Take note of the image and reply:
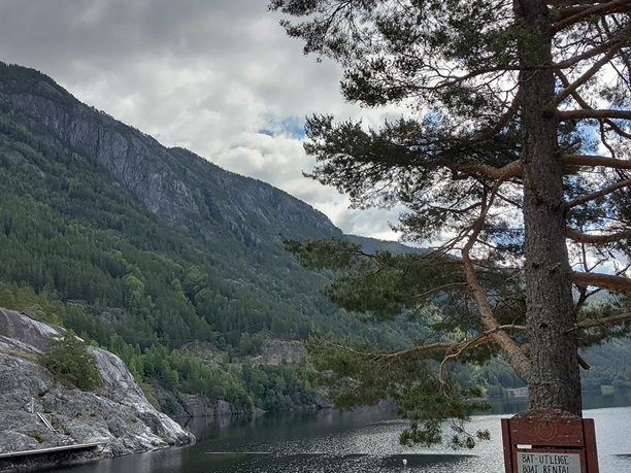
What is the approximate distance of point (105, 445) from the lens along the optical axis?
52.2 m

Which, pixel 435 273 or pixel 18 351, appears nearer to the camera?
pixel 435 273

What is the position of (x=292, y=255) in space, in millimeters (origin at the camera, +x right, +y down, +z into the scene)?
(-467, 359, 12182)

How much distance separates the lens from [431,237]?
37.3 ft

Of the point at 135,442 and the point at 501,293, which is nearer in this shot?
the point at 501,293

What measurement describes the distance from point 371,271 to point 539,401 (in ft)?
16.4

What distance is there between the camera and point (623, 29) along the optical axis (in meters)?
6.47

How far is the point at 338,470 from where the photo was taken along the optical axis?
41280mm

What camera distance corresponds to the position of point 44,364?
54.3 m

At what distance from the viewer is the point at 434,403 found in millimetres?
10363

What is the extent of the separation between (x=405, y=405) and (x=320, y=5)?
6.62 metres

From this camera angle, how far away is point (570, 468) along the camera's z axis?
5.67 m

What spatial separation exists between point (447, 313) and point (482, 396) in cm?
159

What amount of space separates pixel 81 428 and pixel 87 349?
28.2 ft

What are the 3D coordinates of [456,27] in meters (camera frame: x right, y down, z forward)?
(1.52, -2.28, 6.90)

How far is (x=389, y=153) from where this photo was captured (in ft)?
27.4

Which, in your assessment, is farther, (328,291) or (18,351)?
(18,351)

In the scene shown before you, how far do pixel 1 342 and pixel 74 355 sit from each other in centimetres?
658

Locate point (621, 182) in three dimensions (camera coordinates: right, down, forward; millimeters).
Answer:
(3182, -564, 6782)

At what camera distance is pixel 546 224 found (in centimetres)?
680

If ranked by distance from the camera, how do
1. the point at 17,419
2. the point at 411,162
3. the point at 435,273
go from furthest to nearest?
the point at 17,419 → the point at 435,273 → the point at 411,162

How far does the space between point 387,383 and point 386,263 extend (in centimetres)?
213

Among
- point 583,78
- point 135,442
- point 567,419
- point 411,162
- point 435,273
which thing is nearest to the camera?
point 567,419
